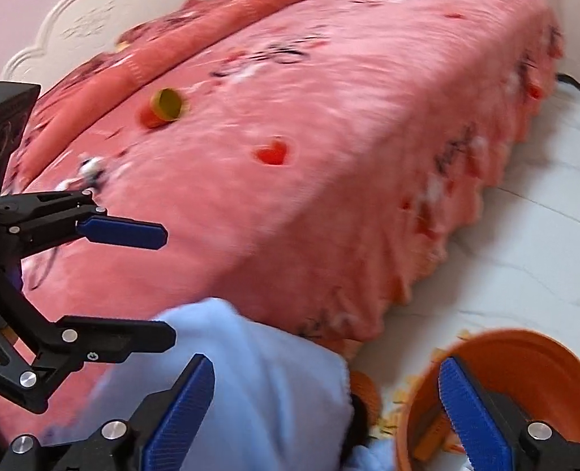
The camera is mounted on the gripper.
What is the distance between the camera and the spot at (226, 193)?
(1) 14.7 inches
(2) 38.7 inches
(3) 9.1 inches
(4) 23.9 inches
1
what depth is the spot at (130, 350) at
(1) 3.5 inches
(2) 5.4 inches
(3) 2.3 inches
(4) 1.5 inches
2
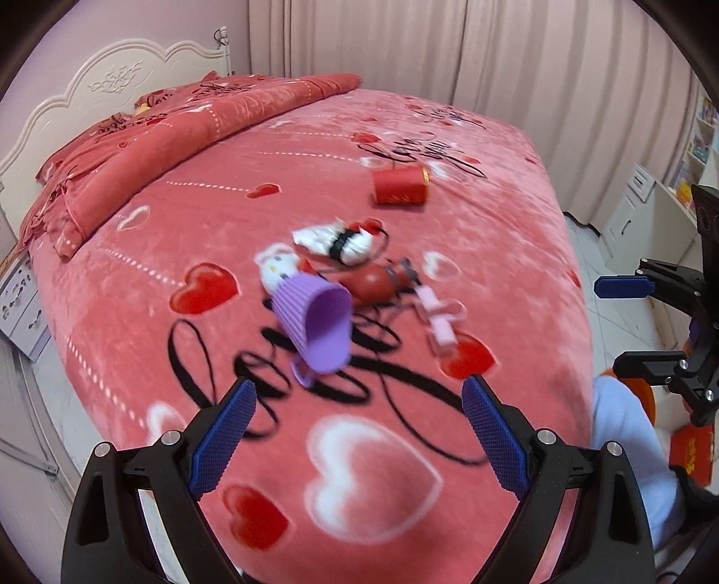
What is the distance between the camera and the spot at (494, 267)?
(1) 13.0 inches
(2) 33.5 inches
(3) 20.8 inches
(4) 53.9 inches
1
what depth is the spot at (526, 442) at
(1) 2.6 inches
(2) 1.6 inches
1
